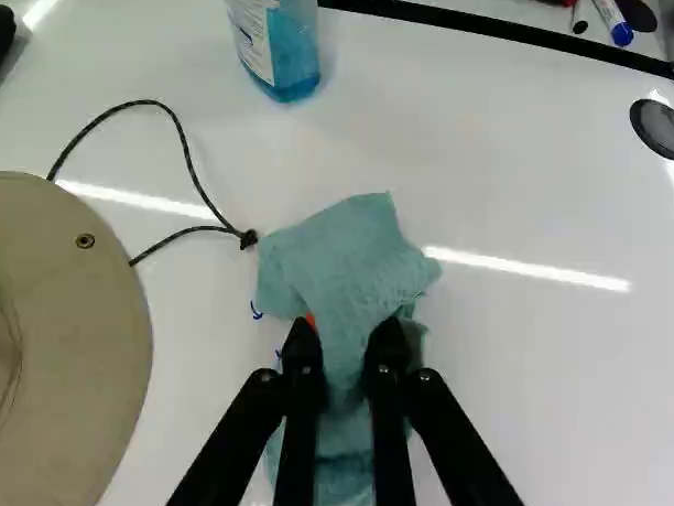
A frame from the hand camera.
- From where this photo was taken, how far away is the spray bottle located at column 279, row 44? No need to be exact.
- The depth is 0.22 m.
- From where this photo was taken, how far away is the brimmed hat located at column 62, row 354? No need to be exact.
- The depth is 0.18 m.
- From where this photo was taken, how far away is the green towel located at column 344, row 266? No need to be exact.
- The depth is 0.15 m.
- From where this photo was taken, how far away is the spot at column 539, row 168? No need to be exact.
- The depth is 0.27 m.
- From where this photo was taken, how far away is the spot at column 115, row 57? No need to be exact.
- The depth is 0.28 m.
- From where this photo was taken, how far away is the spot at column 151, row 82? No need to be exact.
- The depth is 0.28 m.
